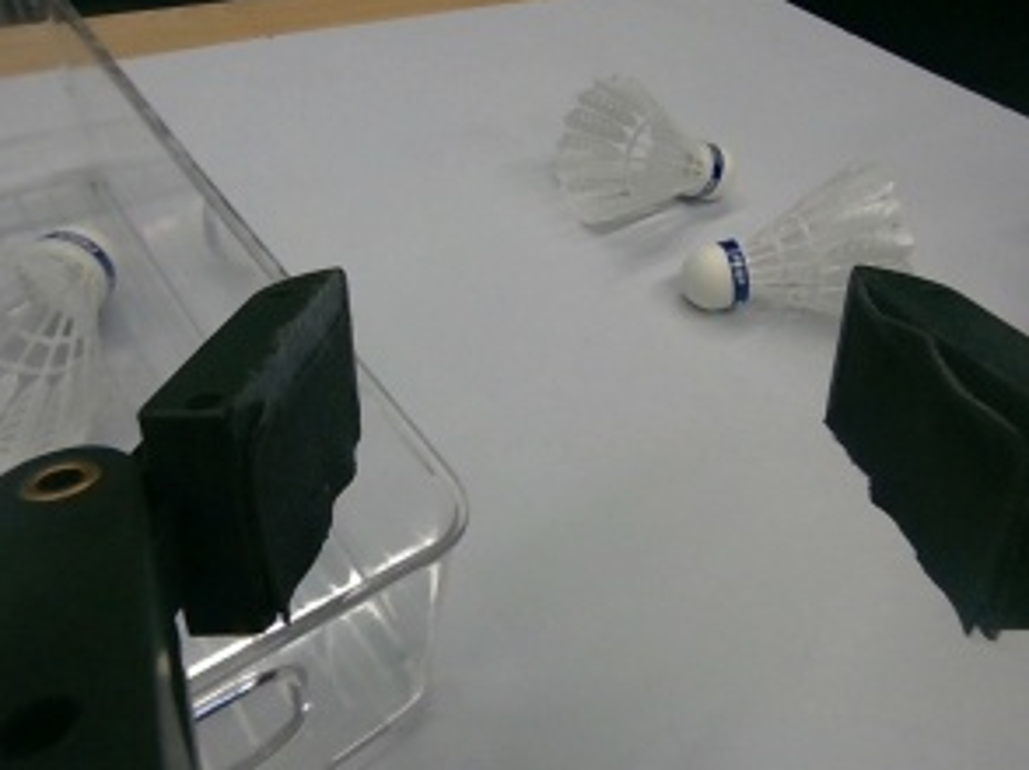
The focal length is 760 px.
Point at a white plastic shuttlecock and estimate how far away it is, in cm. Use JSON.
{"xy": [638, 166], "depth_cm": 33.9}
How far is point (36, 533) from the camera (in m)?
0.063
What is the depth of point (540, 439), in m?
0.247
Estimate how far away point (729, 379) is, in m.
0.282
